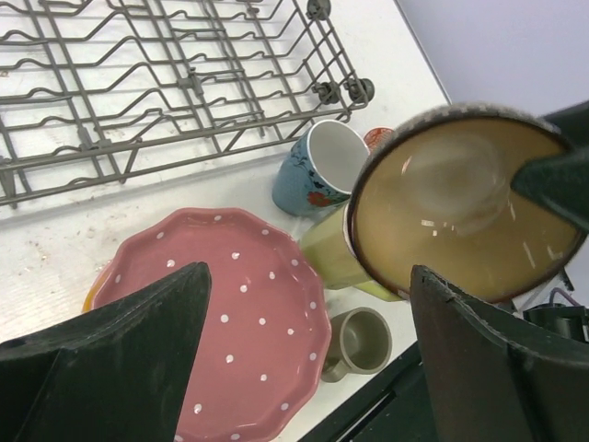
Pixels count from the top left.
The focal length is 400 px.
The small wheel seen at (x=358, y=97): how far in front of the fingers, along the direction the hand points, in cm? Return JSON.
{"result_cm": 34.1}
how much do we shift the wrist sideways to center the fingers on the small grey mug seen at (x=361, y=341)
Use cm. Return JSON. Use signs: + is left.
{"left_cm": -4.7}
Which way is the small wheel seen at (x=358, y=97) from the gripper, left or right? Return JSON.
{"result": "right"}
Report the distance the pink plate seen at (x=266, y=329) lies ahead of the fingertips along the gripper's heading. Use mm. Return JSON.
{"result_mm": 71}
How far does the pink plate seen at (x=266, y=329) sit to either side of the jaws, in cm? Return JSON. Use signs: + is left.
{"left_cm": 4.6}
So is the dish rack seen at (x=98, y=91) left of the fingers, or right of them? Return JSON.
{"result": "left"}
